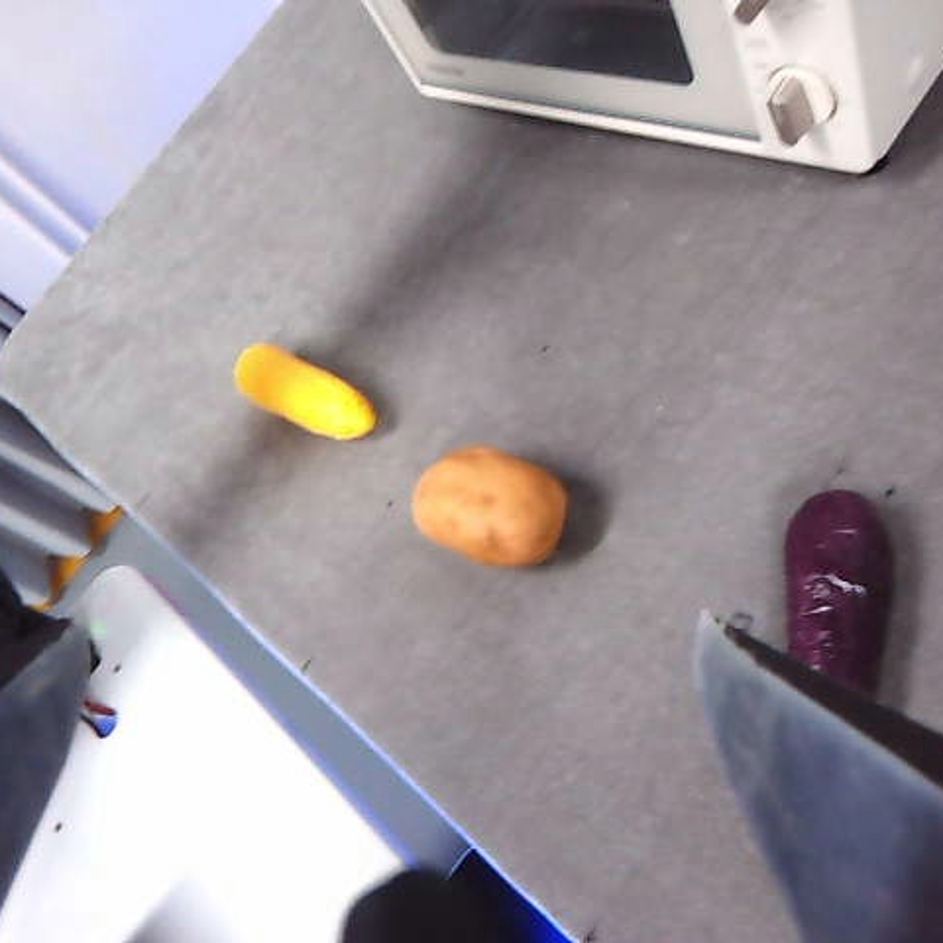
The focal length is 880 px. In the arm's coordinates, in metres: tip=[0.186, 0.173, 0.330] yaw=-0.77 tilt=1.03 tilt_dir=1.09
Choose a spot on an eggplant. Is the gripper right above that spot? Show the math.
Eggplant: at (839, 576)
Spot straight below the gripper: (727, 921)
Offset right in the image ≈ 0.077 m
Offset up in the image ≈ 0.123 m
Image right, in the arm's axes = (cos(yaw), sin(yaw)) = (cos(-0.77), sin(-0.77)) = (0.718, -0.696)
Image up, in the arm's axes = (-sin(yaw), cos(yaw)) = (0.696, 0.718)
Move = offset right × image right + offset up × image up = 0.077 × (0.718, -0.696) + 0.123 × (0.696, 0.718) = (0.141, 0.035) m
Target = tip + move = (0.186, 0.173) + (0.141, 0.035) = (0.327, 0.208) m
Distance to move = √(0.141² + 0.035²) = 0.145 m
Lined up (within 0.02 m)? 0.145 ≥ 0.02, so no
